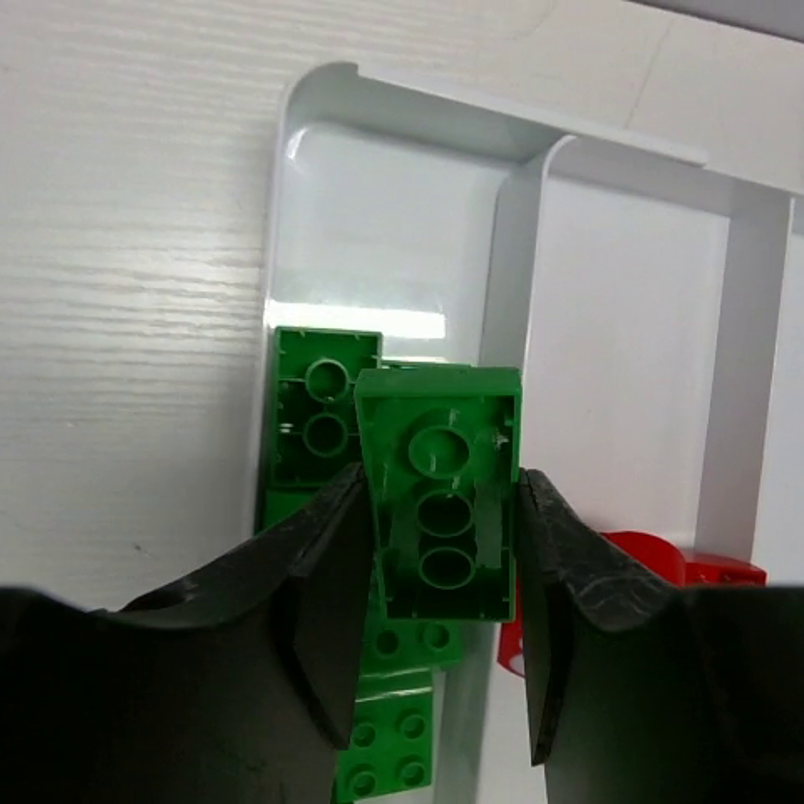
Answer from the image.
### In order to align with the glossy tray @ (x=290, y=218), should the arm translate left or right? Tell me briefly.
Going by the photo, left.

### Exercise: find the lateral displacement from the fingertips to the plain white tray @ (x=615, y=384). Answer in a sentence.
My estimate is 60 millimetres right.

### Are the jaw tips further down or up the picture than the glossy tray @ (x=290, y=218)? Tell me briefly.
The jaw tips are further down in the picture.

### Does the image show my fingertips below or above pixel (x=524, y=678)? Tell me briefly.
The fingertips appear above pixel (x=524, y=678) in the image.

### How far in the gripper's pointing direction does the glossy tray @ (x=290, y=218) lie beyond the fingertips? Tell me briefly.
Close to 98 millimetres.

